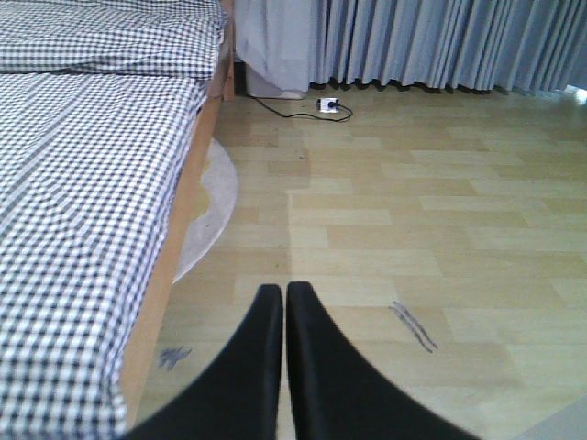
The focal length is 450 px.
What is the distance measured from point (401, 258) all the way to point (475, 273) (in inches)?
8.88

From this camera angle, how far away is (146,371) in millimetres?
863

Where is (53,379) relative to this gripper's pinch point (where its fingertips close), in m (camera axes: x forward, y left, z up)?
(0.470, 0.297, -0.200)

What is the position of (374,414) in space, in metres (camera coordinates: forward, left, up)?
(0.072, -0.014, -0.034)

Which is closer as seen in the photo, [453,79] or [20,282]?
[20,282]

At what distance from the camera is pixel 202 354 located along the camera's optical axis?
114.2 cm

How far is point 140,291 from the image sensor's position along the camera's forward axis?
823 millimetres

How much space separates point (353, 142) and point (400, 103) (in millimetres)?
569

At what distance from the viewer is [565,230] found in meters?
1.62

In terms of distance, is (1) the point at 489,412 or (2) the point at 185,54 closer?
(1) the point at 489,412

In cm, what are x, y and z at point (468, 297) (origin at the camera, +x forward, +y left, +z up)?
(133.6, -54.0, -28.3)

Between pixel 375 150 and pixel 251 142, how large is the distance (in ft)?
1.84

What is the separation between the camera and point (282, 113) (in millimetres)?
2320

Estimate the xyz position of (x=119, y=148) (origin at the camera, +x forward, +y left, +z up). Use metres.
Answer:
(0.981, 0.352, 0.114)

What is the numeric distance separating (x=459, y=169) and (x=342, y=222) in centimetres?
67.2

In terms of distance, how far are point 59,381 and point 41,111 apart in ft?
2.40

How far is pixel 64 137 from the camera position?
1009mm

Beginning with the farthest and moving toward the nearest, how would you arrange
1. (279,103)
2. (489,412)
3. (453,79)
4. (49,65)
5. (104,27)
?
(453,79) > (279,103) > (104,27) > (49,65) > (489,412)

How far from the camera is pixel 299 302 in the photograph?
11.4 cm

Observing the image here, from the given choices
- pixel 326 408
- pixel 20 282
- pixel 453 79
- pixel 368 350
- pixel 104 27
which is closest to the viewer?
pixel 326 408

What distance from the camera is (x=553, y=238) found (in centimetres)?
158.5

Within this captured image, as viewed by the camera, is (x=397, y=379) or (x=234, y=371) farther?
(x=397, y=379)

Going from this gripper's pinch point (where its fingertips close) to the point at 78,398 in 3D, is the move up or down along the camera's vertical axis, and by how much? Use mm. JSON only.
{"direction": "down", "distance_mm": 238}

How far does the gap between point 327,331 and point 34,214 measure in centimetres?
85.6

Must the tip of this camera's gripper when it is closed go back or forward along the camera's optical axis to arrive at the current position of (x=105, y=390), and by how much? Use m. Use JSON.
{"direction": "forward", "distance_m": 0.515}

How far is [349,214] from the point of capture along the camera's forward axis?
1.64m

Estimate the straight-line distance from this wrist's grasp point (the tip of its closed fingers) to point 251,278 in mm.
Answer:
1263
